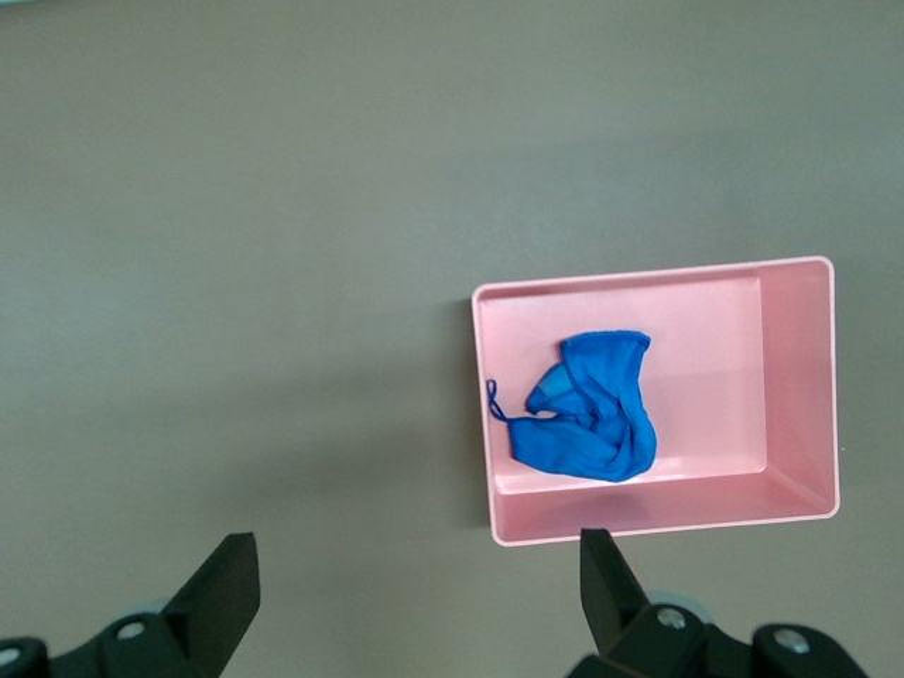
**Question:** Along the tool's pointing axis, how far past the tip is the spot at pixel <592, 410>?
**Answer:** 408 millimetres or so.

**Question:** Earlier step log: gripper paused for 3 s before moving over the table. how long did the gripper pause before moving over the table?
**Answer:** It paused for 3 s.

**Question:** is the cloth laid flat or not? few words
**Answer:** Crumpled, not flat

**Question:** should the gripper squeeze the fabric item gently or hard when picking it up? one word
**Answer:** Gently

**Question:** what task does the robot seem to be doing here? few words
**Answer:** Moving cloth into or out of a bin

**Question:** Is the pink bin at pixel <650, 517> inside 920 millimetres of the manipulator's finger tips?
**Answer:** yep

**Question:** Compute the lateral displacement of the spot at pixel <592, 410> from the center of the fingertips.
**Answer:** Roughly 160 millimetres right.

